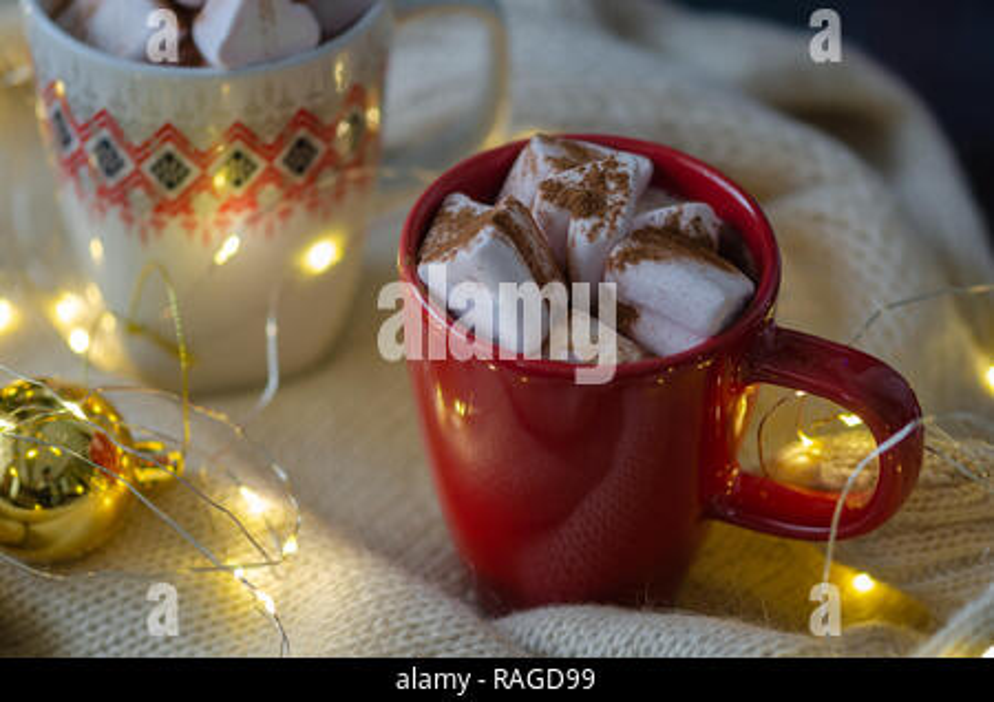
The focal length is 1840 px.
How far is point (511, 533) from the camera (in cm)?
43.7
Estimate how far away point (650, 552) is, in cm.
43.5
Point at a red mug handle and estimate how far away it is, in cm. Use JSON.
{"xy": [855, 398], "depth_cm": 39.7}
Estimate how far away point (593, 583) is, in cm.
44.3
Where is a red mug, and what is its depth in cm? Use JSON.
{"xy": [630, 431], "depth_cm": 40.1}
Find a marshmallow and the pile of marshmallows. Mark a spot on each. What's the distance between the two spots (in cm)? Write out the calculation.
Marshmallow: pixel (487, 266), depth ~ 38.9 cm
Pile of marshmallows: pixel (590, 246), depth ~ 40.4 cm
Gap in the image plane ~ 2.3 cm
Depth gap = 40.4 - 38.9 = 1.5 cm
Distance = sqrt(gap in the image plane**2 + depth gap**2) = sqrt(2.3**2 + 1.5**2) = 2.7 cm
